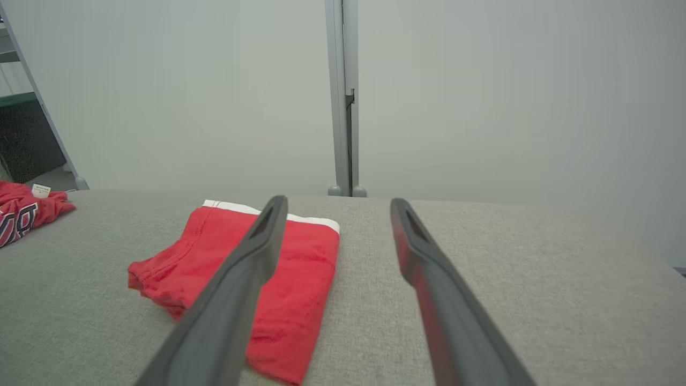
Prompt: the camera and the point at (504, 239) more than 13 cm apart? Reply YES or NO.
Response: YES

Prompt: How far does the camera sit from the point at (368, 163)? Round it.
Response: 69 cm

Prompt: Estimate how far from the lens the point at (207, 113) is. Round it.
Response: 71 cm

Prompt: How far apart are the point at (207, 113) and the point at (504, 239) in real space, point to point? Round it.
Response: 74 cm

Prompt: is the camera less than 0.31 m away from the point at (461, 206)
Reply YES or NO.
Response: NO

